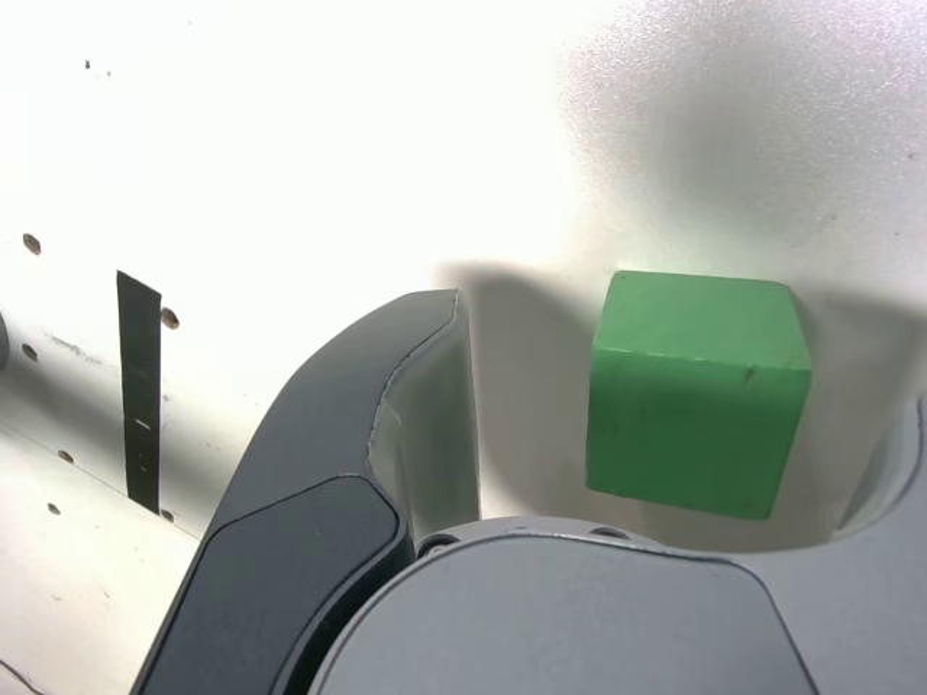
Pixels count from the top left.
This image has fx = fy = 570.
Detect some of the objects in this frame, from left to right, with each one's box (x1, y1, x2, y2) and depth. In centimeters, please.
black tape strip: [117, 272, 161, 514], 21.6 cm
green cube: [587, 272, 811, 520], 11.0 cm

